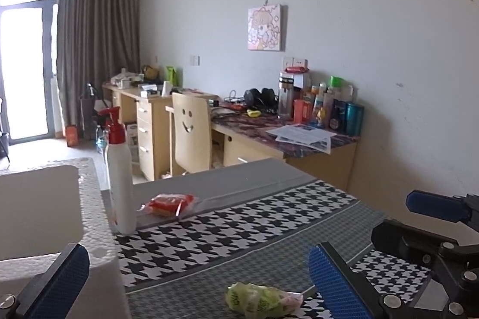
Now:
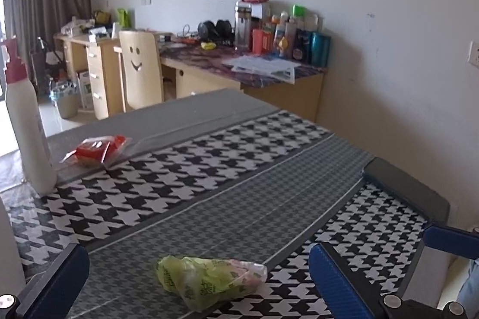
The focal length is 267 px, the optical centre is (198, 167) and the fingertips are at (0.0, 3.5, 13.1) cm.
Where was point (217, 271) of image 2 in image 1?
[270, 293]
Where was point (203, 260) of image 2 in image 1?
[261, 287]
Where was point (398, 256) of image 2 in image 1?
[402, 294]
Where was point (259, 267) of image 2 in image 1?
[297, 295]
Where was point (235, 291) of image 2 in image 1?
[280, 309]
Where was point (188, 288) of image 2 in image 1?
[250, 304]
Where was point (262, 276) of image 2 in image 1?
[299, 300]
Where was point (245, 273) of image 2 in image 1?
[288, 296]
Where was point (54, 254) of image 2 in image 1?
[139, 280]
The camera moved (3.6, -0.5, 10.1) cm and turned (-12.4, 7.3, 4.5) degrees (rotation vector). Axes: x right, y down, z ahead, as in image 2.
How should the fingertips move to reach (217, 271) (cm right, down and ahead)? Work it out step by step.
Same point in image 1: (270, 293)
Lens distortion: too large to triangulate
Depth by eye: about 18.3 cm
Right of the camera: about 1.4 cm
Down from the camera: about 7.5 cm
From the fingertips = (right, down, depth) - fingertips = (1.4, 7.5, 18.3) - (0.0, 3.5, 13.1) = (1.4, 4.0, 5.2) cm
If I closed now, would that point be between the fingertips? no
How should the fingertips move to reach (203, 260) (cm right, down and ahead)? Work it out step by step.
Same point in image 1: (261, 287)
Lens distortion: too large to triangulate
Depth by eye: about 19.0 cm
Right of the camera: about 0.4 cm
Down from the camera: about 6.9 cm
From the fingertips = (right, down, depth) - fingertips = (0.4, 6.9, 19.0) - (0.0, 3.5, 13.1) = (0.4, 3.4, 5.9) cm
If I closed now, would that point be between the fingertips? no
